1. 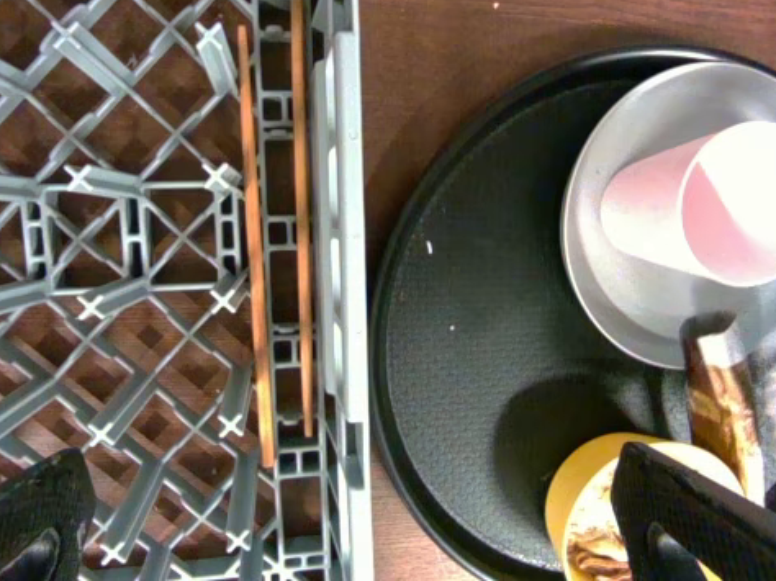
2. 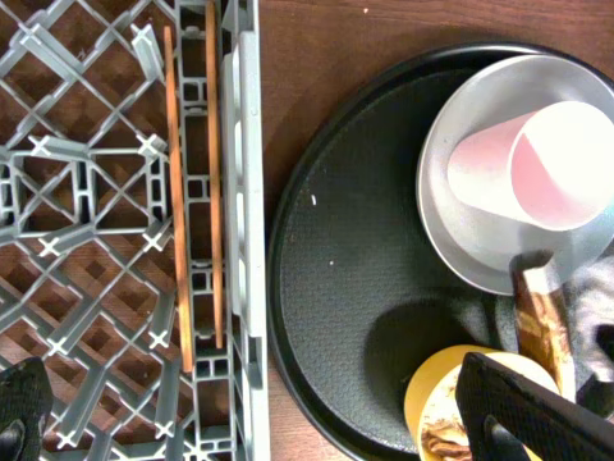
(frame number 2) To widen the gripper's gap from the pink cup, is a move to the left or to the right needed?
left
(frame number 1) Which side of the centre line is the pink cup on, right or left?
right
